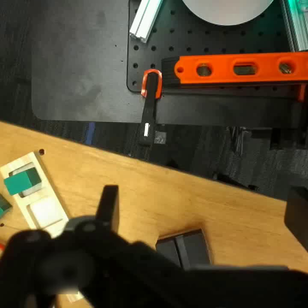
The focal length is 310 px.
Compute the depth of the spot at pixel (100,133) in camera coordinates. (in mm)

Roughly 1410 mm.

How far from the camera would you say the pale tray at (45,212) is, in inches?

17 in from the camera.

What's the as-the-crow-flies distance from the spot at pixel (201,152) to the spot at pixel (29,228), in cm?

Looks like 106 cm.

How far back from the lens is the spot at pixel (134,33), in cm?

About 43 cm from the camera.

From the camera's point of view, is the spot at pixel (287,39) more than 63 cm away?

No

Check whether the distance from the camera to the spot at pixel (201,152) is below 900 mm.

No

